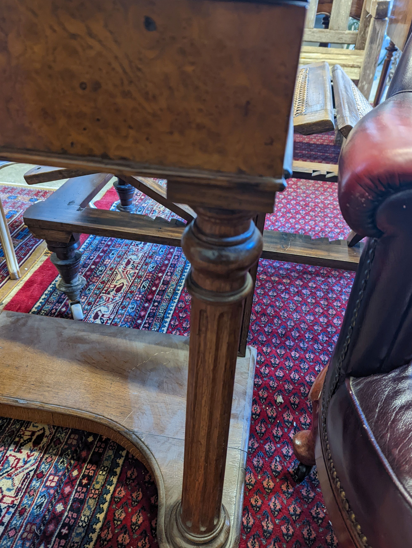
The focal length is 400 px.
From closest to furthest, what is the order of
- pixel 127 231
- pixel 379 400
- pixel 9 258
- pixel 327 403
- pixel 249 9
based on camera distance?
pixel 249 9
pixel 379 400
pixel 327 403
pixel 127 231
pixel 9 258

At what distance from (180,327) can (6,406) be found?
574mm

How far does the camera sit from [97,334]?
1080 mm

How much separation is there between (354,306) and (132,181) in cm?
66

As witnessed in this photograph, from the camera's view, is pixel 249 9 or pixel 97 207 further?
pixel 97 207

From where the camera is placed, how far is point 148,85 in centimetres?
30

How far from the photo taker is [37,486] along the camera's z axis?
3.02ft

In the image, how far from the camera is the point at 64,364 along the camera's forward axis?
3.29ft

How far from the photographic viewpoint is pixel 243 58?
28 centimetres

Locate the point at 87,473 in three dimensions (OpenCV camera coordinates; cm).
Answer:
(-28, 47, 94)

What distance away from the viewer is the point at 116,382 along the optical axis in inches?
38.1

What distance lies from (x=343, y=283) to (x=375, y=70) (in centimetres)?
148

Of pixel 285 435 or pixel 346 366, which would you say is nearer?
pixel 346 366

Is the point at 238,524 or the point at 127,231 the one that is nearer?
the point at 238,524

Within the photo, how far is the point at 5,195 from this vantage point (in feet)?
6.58

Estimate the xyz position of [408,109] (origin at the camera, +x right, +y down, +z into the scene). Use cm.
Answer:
(32, -26, 62)

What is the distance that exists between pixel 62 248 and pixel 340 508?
0.95 meters

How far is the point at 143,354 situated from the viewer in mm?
1033

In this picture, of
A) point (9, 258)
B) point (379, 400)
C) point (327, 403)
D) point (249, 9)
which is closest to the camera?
point (249, 9)

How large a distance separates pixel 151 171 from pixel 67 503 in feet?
2.82

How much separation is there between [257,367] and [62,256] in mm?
679

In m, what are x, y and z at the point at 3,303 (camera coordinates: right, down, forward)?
(-0.71, 0.11, 1.40)

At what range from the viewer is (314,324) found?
1366 mm
